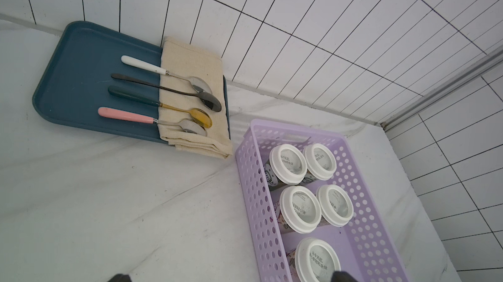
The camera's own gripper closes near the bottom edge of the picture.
<question>In the wrist camera, up or down from the end effector centerline, how far is the dark blue tray @ (71,93)? (Unit: inches) Return JSON. Count up as positive.</question>
<answer>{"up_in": 1.1}</answer>
<question>I'm trying to aim at the beige cloth @ (186,59) — tell me the sideways and up/down shift. (Unit: inches) Return JSON. Count left and up as positive.</question>
<answer>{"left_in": 3.1, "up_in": 2.6}</answer>
<question>Do we move right or left to line up with the dark blue tray @ (71,93)? Return JSON.</question>
<answer>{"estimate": "left"}</answer>
<question>tool tip to the yogurt lid @ (320,158), distance please
(Unit: inches) Return JSON.</question>
<answer>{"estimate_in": 14.8}</answer>
<question>how far ahead along the gripper direction is the beige cloth @ (186,59)
(Unit: inches) Return JSON.</question>
<answer>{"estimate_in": 16.8}</answer>
<question>How much further along its pointing direction must the tool tip go to reach the level of the dark blue tray @ (71,93)? (Unit: inches) Return JSON.</question>
<answer>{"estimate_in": 11.1}</answer>
